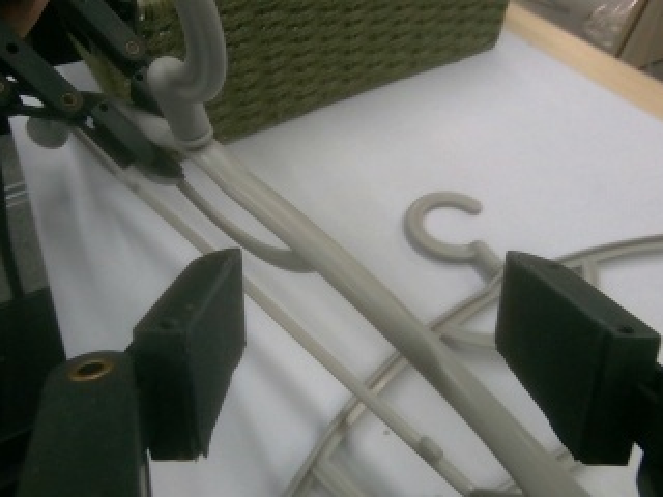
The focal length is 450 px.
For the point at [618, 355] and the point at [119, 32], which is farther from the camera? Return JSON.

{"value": "point at [119, 32]"}

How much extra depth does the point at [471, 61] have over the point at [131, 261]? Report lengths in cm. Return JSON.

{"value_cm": 16.0}

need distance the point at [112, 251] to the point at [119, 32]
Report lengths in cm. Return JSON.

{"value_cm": 16.0}

